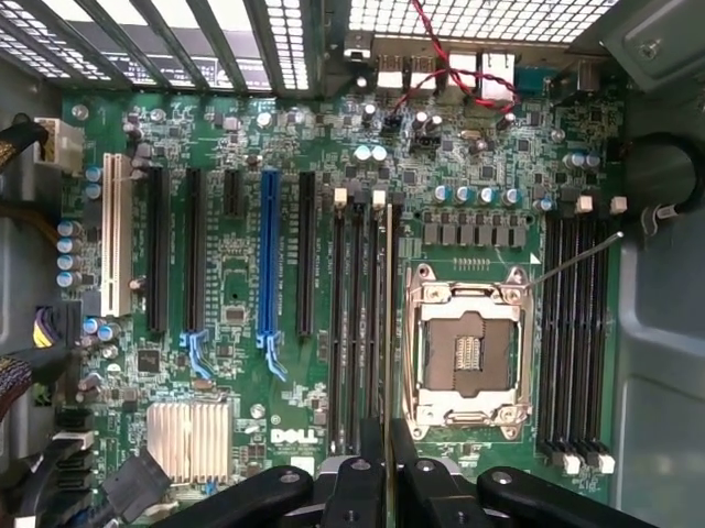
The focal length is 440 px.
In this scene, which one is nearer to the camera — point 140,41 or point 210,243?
point 140,41

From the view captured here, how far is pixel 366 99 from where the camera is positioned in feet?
0.816

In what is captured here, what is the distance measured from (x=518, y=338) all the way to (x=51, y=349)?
238 mm

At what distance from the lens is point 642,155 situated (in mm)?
244

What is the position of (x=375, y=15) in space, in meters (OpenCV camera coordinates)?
(0.011, -0.116, 0.197)

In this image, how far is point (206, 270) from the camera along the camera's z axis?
0.246 metres

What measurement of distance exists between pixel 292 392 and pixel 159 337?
8.2cm

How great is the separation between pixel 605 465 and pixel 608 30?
0.229m

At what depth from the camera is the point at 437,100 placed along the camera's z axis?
0.246m

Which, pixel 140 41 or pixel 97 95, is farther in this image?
pixel 97 95

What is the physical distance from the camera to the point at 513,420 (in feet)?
0.834

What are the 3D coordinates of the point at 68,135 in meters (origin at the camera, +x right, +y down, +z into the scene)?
(-0.147, -0.069, 0.223)

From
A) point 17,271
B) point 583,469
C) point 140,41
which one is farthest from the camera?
point 583,469

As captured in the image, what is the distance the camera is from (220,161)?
24.5cm

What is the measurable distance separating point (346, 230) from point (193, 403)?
130 mm

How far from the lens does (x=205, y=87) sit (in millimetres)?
236

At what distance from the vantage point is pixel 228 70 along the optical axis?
0.700ft

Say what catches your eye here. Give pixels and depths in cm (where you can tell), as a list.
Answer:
- socket (463, 352): 25.5 cm
- ram (388, 330)
